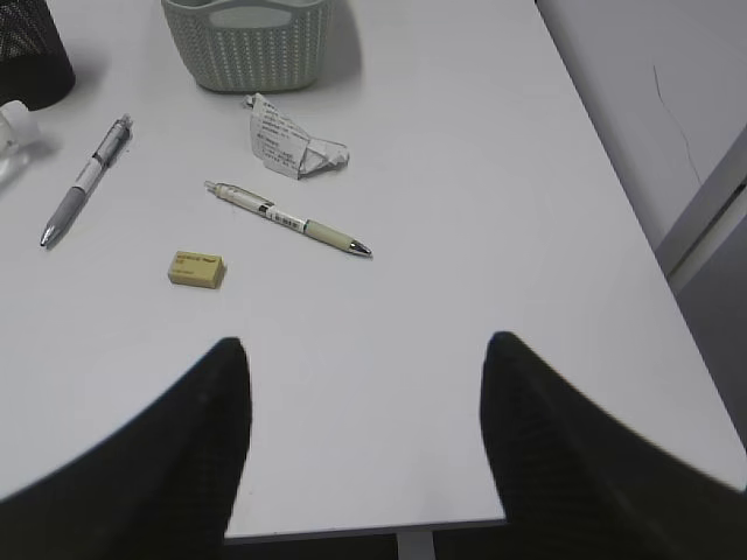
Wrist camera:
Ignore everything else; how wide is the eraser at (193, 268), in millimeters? The eraser at (193, 268): about 23 millimetres.
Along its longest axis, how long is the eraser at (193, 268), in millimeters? Probably 35 millimetres.
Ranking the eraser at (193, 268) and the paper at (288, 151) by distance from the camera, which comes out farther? Probably the paper.
